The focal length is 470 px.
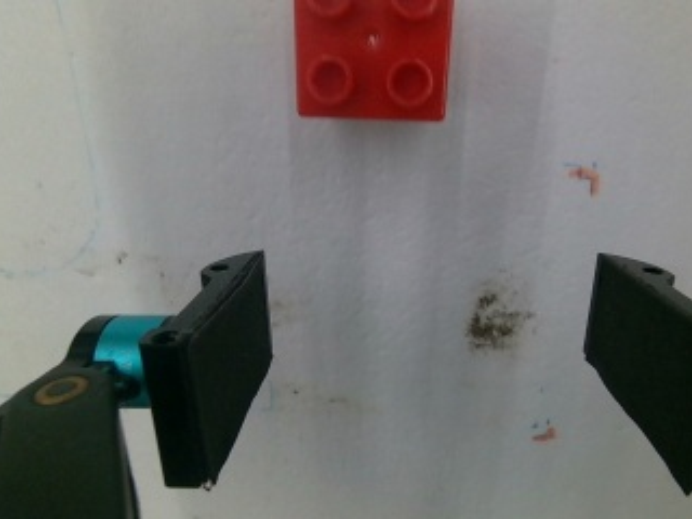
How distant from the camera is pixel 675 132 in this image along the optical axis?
0.128 m

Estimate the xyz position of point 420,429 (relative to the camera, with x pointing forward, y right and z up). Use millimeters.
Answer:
(175, 28, -64)

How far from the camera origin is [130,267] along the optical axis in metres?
0.163

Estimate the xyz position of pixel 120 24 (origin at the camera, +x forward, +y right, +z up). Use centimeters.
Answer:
(13.5, -6.3, 6.5)

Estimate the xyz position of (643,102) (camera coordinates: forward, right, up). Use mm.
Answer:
(126, 84, 45)

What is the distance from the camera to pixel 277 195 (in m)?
0.148

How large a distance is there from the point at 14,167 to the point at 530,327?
0.572 ft

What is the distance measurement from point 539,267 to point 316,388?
3.51 inches

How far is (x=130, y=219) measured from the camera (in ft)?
0.513

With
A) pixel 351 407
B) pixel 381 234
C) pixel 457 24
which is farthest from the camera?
pixel 351 407

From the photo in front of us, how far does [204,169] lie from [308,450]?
11.2 cm

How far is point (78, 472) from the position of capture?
5.3cm

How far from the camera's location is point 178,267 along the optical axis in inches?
6.33

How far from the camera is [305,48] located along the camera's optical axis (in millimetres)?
93

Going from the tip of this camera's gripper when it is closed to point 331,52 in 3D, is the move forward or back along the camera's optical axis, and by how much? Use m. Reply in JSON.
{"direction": "back", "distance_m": 0.019}

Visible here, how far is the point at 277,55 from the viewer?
133mm

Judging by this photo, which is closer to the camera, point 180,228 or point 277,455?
point 180,228

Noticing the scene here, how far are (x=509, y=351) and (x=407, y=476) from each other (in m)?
0.068

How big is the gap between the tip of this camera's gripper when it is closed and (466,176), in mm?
46

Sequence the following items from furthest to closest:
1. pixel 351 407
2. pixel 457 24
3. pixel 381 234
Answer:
pixel 351 407
pixel 381 234
pixel 457 24

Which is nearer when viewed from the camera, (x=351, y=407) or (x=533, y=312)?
(x=533, y=312)

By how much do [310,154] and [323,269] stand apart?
37 mm

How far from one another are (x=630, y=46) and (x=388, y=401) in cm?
13.6

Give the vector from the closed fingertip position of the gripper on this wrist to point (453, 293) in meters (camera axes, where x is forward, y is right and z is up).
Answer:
(0.041, 0.017, -0.004)

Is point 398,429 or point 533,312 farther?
point 398,429

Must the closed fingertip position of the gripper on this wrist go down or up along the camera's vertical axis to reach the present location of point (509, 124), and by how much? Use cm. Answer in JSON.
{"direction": "up", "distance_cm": 4.7}

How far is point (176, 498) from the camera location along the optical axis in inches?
7.91
